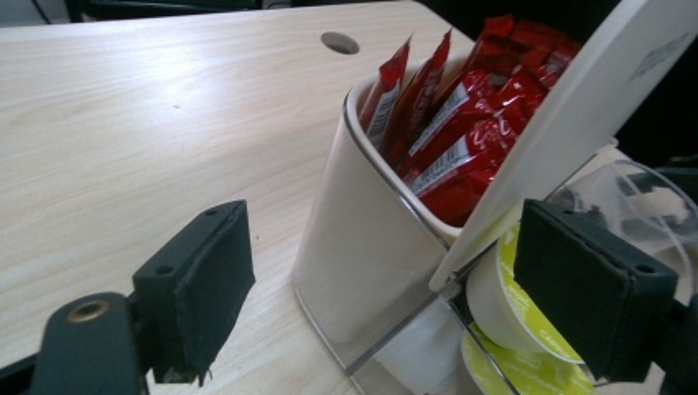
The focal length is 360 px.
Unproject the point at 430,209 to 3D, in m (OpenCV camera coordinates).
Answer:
(0.031, 0.005, 0.132)

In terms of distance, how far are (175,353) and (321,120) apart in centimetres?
28.8

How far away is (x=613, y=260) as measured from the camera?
61 millimetres

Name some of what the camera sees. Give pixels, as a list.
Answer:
- tilted white lid (575,106)

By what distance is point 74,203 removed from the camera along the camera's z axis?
218 millimetres

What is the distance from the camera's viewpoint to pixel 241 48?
1.207ft

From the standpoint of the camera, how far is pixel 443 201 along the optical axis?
0.417 ft

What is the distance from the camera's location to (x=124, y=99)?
0.920ft

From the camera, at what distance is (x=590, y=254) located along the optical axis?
0.065 meters

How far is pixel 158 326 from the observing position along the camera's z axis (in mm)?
63

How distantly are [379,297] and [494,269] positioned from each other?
0.151 feet

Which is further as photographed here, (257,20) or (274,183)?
(257,20)

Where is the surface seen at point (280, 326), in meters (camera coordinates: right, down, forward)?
(-0.039, 0.077, 0.210)

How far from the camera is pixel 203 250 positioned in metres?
0.072

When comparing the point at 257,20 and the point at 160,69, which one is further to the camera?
the point at 257,20

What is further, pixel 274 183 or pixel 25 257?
pixel 274 183

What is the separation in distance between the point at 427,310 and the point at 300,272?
10.2 cm

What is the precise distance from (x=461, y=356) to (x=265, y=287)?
12.2 cm
